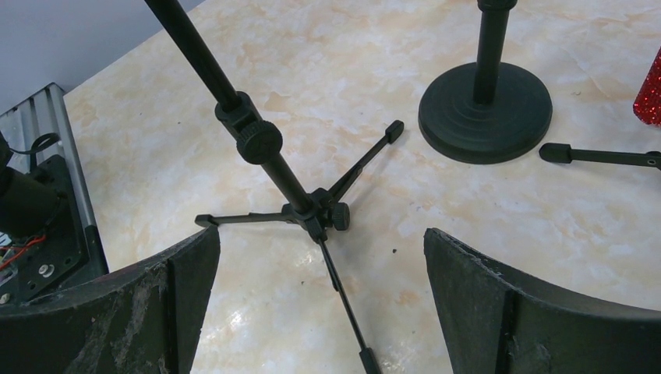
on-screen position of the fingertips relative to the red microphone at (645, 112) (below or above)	Below.
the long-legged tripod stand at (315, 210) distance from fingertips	0.10 m.
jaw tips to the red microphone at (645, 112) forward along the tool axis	0.08 m.
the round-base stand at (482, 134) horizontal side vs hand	Right.
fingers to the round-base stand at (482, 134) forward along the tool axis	0.13 m.
